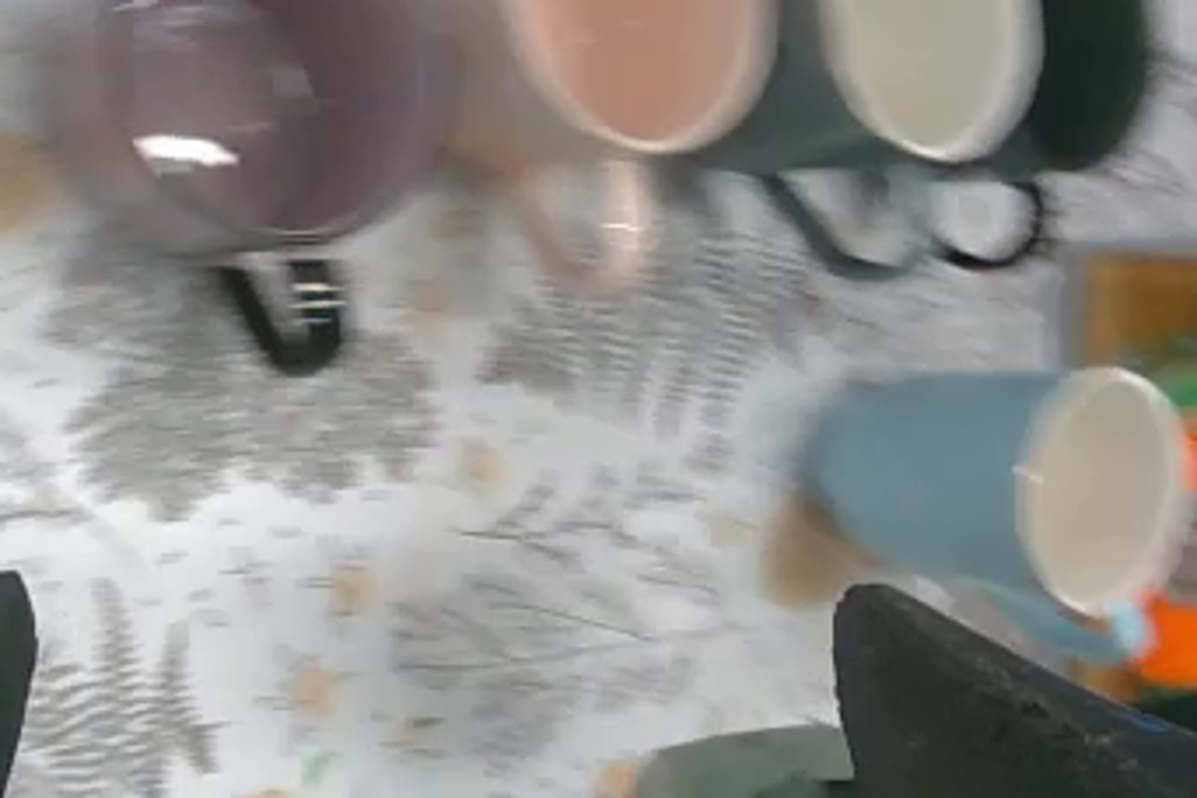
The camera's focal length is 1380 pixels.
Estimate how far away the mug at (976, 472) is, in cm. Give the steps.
Real span: about 13.0 cm
Edges: (824, 419), (1181, 543)
Span in the image = sqrt((1181 - 824)^2 + (543 - 419)^2) = 378 px
Distance from the camera = focal length * real span / span in the image = 1380 * 13.0 / 378 = 47.5 cm
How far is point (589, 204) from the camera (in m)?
0.40
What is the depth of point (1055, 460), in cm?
48.1
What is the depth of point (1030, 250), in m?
0.49
